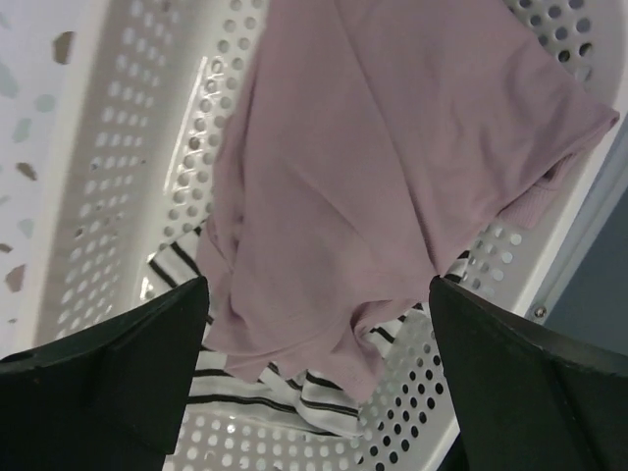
Best lateral move for the gripper to clear the basket seen at [153, 82]: right.
the on-screen vertical direction for getting the pink fabric seen at [397, 123] to the striped cloth seen at [306, 402] is down
compared to the basket seen at [153, 82], the pink fabric seen at [397, 123] is more to the right in this shot.
Which way the basket seen at [153, 82] moves to reach the striped cloth seen at [306, 402], left or right in the image: right.
